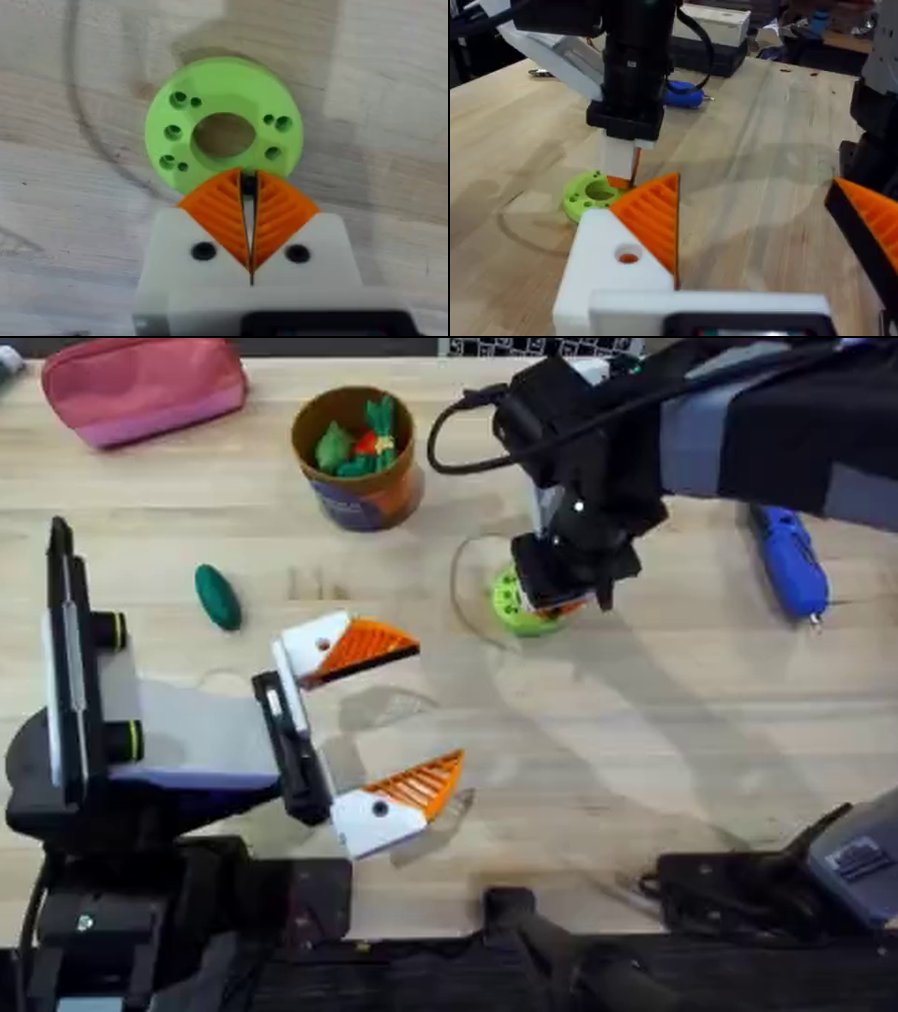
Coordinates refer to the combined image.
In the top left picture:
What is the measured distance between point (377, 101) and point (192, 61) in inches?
4.39

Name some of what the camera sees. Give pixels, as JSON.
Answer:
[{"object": "bright green ring-shaped disc", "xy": [223, 136]}]

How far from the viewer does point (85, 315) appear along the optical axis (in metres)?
0.30

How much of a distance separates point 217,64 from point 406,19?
0.10 metres

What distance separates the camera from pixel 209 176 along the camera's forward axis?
20.9 cm

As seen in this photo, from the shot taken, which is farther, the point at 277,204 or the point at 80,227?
the point at 80,227

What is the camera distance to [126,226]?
247mm

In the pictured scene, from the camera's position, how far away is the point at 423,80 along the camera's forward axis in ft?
0.63

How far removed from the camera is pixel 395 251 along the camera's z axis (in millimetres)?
259

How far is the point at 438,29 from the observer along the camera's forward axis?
0.18 metres

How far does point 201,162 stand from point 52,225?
0.12 m

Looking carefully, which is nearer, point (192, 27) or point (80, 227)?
point (192, 27)

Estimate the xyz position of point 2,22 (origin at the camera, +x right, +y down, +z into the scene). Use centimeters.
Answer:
(-11.4, -7.5, 18.1)

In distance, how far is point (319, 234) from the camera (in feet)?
0.49

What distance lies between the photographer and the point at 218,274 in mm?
130

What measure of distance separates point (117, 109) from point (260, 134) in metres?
0.09

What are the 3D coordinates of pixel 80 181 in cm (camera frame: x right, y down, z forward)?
(-9.3, 0.9, 22.9)

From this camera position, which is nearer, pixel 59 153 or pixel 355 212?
pixel 59 153
